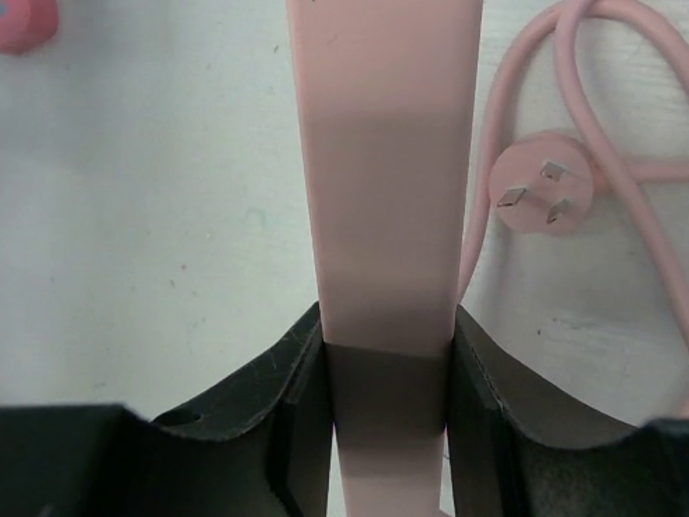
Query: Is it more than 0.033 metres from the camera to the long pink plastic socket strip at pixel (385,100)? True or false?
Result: true
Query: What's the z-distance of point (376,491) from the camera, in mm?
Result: Somewhere near 142 millimetres.
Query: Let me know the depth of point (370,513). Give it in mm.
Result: I'd estimate 150 millimetres.
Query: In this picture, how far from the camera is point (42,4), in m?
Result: The depth is 0.337 metres.
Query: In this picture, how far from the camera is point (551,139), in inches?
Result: 7.8 inches or so.
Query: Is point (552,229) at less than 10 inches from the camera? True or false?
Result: true
